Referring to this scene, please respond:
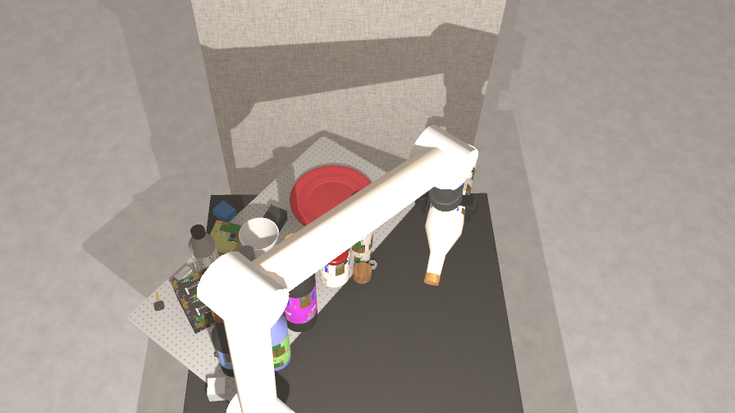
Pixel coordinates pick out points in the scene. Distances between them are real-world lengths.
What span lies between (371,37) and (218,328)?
77.7 cm

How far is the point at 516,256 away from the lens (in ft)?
9.115

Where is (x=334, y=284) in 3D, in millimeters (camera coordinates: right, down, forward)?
(-74, 175, 1570)

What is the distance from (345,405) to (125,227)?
1688 millimetres

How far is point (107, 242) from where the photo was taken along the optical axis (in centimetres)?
275.7

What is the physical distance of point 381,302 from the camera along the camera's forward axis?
157.0 centimetres

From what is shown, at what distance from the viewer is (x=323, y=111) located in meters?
1.859

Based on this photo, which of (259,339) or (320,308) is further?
(320,308)

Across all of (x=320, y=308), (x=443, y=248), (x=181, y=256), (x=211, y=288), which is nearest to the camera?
(x=211, y=288)

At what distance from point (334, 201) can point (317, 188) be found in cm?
6.1

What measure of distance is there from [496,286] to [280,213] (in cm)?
53.1

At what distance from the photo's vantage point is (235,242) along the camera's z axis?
1.617 m

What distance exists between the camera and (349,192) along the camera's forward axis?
1745mm

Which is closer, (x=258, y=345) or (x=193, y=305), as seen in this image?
(x=258, y=345)

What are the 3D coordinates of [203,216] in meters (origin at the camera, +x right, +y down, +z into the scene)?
(-0.666, 0.042, 2.846)

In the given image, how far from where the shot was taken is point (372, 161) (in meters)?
2.030

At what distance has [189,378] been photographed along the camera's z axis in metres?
1.450

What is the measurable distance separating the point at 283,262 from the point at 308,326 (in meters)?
0.613

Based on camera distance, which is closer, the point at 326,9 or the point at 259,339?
the point at 259,339

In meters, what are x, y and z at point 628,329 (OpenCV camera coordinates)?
(0.967, 0.454, 2.601)

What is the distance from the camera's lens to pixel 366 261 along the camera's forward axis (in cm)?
162.3

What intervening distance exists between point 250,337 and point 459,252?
2.791ft

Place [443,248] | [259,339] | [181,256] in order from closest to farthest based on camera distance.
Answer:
[259,339] < [443,248] < [181,256]
